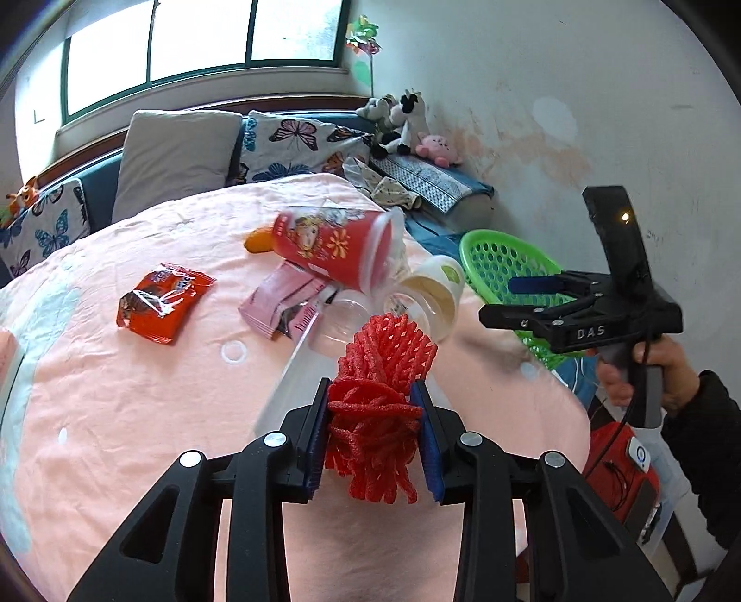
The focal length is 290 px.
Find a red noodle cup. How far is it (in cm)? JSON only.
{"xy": [346, 245], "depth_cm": 22.9}
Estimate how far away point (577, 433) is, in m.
0.219
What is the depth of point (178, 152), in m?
0.766
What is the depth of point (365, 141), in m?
1.164
